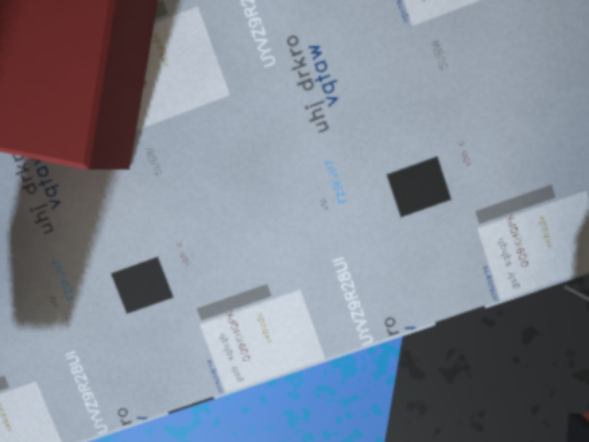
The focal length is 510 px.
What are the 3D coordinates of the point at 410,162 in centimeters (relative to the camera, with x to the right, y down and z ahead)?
(2.2, -1.1, 9.9)

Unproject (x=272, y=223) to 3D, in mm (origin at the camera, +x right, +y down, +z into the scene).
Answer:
(-4, 0, 99)

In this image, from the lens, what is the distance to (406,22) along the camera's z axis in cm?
9.6

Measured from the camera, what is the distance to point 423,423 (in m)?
0.117

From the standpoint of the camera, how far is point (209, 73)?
9.5cm

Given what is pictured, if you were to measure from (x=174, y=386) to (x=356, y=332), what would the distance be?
38 millimetres

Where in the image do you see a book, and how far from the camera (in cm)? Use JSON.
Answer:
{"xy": [264, 161], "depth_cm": 9.7}

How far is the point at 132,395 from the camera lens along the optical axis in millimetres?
101

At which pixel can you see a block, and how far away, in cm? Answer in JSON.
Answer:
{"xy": [47, 37], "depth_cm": 7.1}

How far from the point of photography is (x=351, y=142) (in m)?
0.098

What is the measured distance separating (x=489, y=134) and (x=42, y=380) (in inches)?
3.95

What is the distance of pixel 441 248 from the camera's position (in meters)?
0.101

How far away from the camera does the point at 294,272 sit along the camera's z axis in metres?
0.100

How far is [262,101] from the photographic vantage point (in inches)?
3.79
